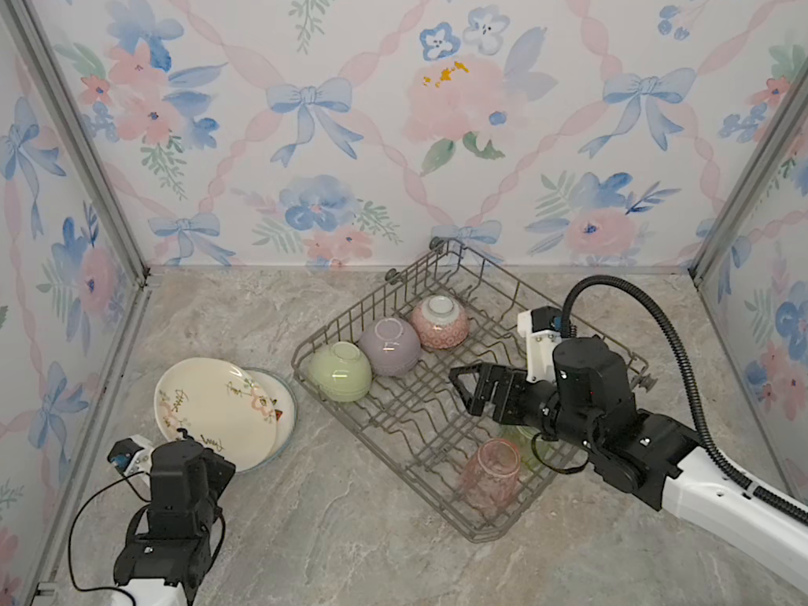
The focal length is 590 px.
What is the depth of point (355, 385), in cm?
98.9
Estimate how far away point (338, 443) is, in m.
0.97
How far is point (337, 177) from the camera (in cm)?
109.9
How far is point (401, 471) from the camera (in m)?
0.88
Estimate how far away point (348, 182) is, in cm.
110.4
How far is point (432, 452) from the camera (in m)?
0.96
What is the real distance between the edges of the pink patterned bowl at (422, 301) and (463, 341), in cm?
10.6
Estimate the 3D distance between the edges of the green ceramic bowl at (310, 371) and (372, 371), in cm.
10.5
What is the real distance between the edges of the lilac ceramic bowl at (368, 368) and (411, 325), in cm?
10.7
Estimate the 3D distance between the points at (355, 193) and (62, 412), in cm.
64.3
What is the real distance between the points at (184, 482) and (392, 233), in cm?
71.4
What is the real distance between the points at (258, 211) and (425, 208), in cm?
32.8
